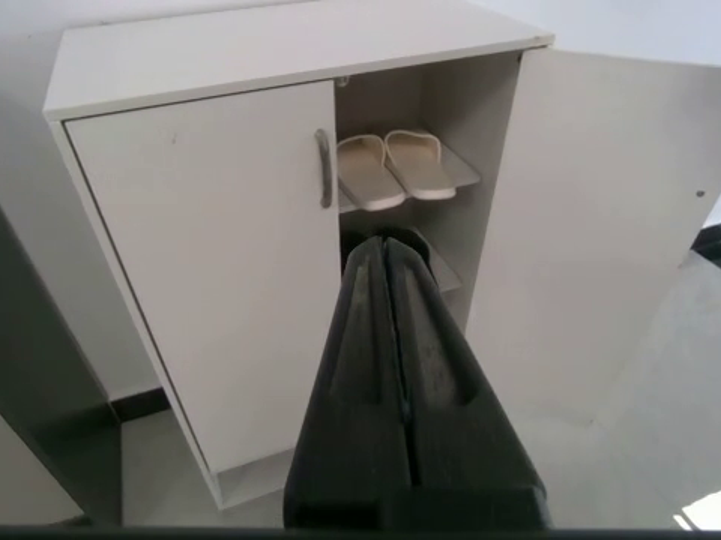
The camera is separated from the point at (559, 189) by 27.6 inches.
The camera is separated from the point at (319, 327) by 27.7 inches.
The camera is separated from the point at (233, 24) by 23.8 inches.
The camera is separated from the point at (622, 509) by 40.0 inches.
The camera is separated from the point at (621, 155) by 26.2 inches.
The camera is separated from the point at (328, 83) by 19.9 inches.
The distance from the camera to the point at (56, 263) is 31.1 inches.
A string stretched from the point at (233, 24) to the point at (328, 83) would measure 7.6 inches.
